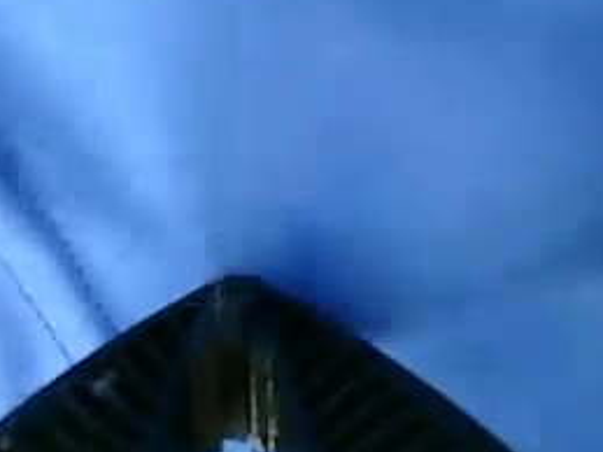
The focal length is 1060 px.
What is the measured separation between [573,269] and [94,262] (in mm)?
58

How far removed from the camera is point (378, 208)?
0.400 ft

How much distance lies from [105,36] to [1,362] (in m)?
0.058

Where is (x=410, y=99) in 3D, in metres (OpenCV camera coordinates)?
(0.012, -0.013, 0.110)

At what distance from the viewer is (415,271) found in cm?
13.0

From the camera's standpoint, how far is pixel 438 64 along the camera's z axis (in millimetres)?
107

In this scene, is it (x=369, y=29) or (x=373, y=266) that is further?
(x=373, y=266)

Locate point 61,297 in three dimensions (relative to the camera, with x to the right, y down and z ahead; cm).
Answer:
(-3.0, 0.9, 13.4)

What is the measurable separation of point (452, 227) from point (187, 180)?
31 millimetres

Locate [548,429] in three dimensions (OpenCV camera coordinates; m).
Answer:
(0.034, 0.028, 0.150)

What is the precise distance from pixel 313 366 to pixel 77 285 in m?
0.035

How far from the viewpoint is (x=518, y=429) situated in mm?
150

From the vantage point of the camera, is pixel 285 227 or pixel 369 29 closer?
pixel 369 29

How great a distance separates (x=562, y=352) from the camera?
0.456 ft

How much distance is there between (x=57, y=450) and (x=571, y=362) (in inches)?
2.78

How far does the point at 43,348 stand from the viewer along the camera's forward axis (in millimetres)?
142

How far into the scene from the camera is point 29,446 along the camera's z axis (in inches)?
3.96

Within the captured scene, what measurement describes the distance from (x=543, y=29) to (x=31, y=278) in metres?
0.069

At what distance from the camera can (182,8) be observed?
0.103 meters

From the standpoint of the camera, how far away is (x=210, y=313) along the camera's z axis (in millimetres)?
124
